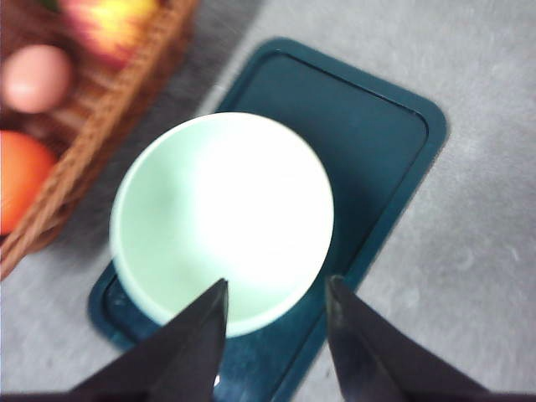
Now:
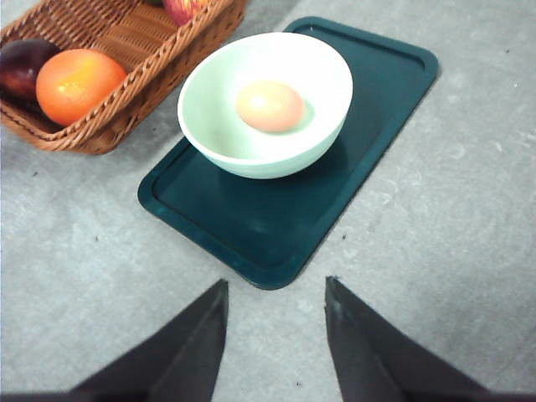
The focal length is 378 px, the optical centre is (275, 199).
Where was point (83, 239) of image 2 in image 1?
[34, 364]
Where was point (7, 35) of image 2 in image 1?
out of view
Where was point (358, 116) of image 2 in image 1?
[343, 203]
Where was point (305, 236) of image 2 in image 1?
[281, 377]
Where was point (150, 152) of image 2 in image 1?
[95, 248]
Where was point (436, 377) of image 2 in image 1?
on the gripper
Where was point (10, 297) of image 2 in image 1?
out of view
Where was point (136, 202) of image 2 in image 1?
[86, 317]
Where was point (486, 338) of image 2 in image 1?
out of view
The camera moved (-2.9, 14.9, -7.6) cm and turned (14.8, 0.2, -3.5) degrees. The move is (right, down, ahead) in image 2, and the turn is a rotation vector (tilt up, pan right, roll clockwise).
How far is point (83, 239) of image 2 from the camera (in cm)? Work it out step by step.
Match in image 1: (34, 364)
Lens distortion: small
Corrected for the turn = (34, 364) rotated by (-14.8, -0.2, 3.5) degrees = (-22, 480)
Parallax in y = 480 − 239 = 241 px
Pixels from centre = 480 − 199 = 281 px
Depth = (focal length × move down − pixels from centre × move ahead) / parallax = (378 × 14.9 − 281 × (-7.6)) / 241 = (5632.2 − (-2135.6)) / 241 = 7767.8 / 241 = 32.2 cm
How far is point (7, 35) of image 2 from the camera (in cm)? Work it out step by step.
Match in image 1: out of view, so can't triangulate
Depth by eye ≈ 37.5 cm
